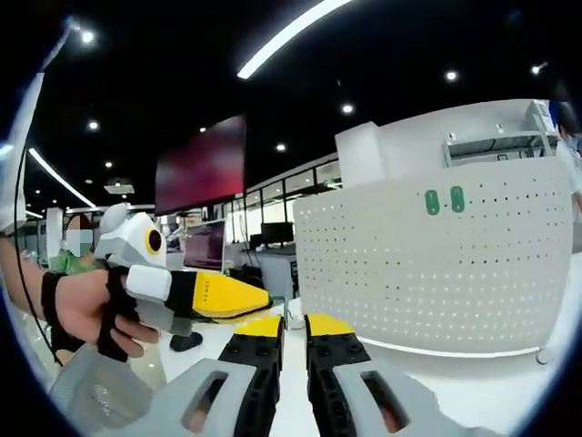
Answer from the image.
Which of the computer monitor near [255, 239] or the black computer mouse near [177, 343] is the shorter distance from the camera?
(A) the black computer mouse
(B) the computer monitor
A

